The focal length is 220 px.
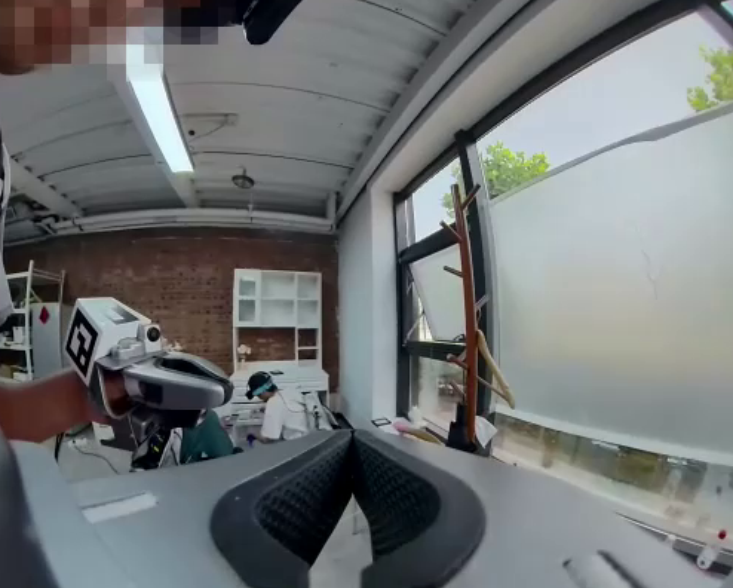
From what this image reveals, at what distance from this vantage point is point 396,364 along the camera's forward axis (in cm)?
207.6

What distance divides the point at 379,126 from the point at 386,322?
1812mm

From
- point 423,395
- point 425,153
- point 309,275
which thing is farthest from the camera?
point 309,275

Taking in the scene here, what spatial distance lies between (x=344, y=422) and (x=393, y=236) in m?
2.254

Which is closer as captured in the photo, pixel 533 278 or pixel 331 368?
pixel 533 278

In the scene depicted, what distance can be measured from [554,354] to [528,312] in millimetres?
259

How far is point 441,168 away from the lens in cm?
177.5

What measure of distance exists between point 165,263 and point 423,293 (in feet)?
10.272

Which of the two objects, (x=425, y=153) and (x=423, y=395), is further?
(x=423, y=395)

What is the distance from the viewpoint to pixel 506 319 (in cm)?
121.3

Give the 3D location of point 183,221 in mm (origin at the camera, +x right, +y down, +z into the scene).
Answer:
(-2251, -947, 2252)

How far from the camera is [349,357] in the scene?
257.0cm

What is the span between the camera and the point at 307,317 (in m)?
2.662

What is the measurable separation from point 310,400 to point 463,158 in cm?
216.5

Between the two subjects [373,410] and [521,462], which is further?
[373,410]

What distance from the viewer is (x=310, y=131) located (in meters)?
1.807

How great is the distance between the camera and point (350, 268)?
2.636 m

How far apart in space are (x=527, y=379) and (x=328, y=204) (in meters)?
2.819

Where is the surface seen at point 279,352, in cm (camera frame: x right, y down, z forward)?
(-107.7, 71.9, 259.0)

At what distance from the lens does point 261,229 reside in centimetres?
280.8

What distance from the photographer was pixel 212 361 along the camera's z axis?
2.346 meters

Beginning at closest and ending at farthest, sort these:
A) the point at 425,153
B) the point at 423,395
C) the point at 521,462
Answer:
the point at 521,462
the point at 425,153
the point at 423,395

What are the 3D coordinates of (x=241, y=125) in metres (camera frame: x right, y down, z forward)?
(-1.076, -1.520, 1.584)
